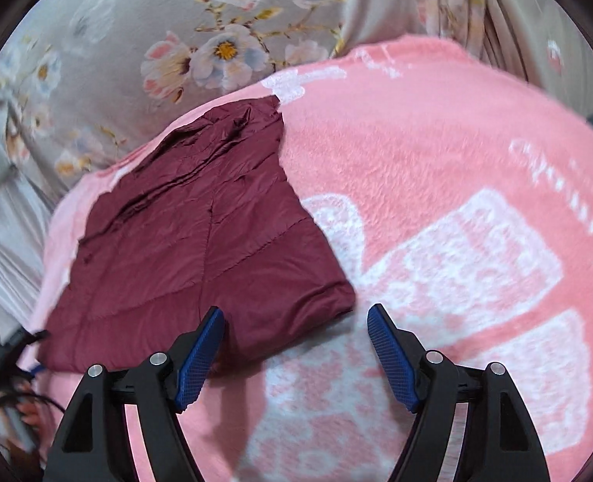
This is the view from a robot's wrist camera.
I need to know if point [419, 324] is closer than 20cm to the camera. (yes/no)
Yes
Given point [213, 157] and point [296, 290], return the one closer to the camera.
point [296, 290]
Say which is nearer to the lens: point [414, 221] or point [470, 313].
point [470, 313]
For this photo, is point [431, 207] or point [235, 104] closer to the camera?
point [431, 207]
What is the direct line distance between point [419, 324] and point [296, 290], in centimetres?
6.5
